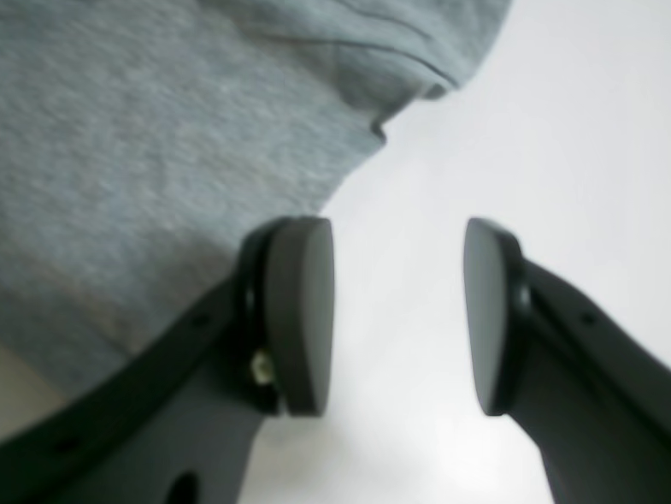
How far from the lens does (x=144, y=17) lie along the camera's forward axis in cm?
23.5

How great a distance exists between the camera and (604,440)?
0.201ft

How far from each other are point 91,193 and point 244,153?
6.5 cm

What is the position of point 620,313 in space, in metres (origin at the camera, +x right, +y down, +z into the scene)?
(0.147, 0.032, 0.223)

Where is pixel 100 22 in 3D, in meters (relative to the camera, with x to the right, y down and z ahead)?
(-0.105, -0.103, 0.232)

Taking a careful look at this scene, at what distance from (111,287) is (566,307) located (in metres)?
0.179

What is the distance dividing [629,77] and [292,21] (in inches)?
7.79

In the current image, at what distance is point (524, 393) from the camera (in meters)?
0.086

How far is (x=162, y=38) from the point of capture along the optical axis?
233 mm

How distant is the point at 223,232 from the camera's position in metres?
0.212

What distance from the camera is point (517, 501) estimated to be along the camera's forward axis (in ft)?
0.634

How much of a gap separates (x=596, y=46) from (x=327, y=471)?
27.7 centimetres

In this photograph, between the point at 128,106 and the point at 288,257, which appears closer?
the point at 288,257

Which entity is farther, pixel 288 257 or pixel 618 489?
pixel 288 257

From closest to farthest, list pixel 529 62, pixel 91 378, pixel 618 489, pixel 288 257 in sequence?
1. pixel 618 489
2. pixel 288 257
3. pixel 91 378
4. pixel 529 62

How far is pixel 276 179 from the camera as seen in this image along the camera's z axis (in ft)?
0.725

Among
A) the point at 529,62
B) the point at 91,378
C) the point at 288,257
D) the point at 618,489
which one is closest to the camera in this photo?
the point at 618,489

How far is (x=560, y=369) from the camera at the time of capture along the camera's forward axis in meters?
0.072

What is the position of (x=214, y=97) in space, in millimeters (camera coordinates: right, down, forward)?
(-54, -71, 228)

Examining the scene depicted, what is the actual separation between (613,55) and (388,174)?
0.167 metres

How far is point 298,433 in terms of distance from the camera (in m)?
0.193

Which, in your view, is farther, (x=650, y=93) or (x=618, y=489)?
(x=650, y=93)

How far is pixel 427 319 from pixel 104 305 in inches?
5.29
